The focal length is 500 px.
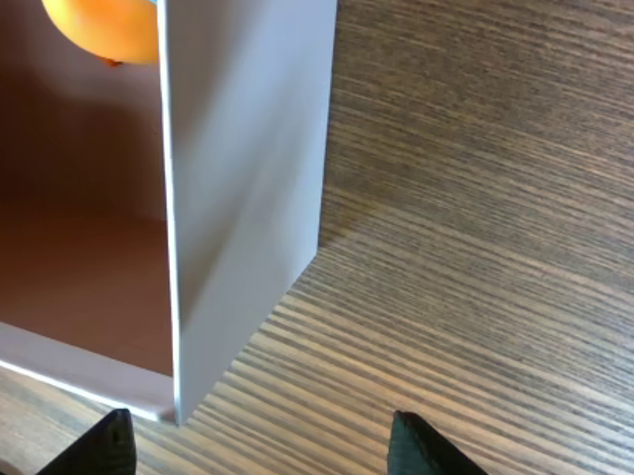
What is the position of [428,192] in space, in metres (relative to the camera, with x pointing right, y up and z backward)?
(0.034, 0.014, -0.159)

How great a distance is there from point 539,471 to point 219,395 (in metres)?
0.128

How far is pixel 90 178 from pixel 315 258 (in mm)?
97

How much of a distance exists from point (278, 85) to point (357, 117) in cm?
4.5

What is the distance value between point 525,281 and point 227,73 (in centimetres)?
11.4

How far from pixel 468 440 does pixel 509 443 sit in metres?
0.014

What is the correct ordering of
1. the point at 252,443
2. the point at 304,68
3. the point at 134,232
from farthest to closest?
the point at 252,443, the point at 134,232, the point at 304,68

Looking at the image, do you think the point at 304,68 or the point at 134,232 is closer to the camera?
the point at 304,68

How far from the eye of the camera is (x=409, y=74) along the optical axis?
5.86 inches

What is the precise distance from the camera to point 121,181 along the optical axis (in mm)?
190

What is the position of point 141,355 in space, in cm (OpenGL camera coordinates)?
(-4.1, -2.8, -11.3)

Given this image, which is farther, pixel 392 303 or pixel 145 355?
pixel 392 303

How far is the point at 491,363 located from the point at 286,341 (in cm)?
7.5

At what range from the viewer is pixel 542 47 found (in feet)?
0.448

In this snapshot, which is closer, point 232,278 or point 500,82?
point 232,278

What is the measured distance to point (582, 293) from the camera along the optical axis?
157 mm

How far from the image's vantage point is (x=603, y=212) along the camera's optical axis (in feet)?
0.482

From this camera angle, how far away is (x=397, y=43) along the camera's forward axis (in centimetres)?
14.6

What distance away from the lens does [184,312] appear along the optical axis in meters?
0.094

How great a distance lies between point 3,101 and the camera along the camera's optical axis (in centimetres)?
19.4

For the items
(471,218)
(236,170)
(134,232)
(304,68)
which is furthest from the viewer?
(134,232)

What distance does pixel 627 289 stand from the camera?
0.153 meters

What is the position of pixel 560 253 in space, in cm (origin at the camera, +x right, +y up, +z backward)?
(7.1, -0.5, -15.4)
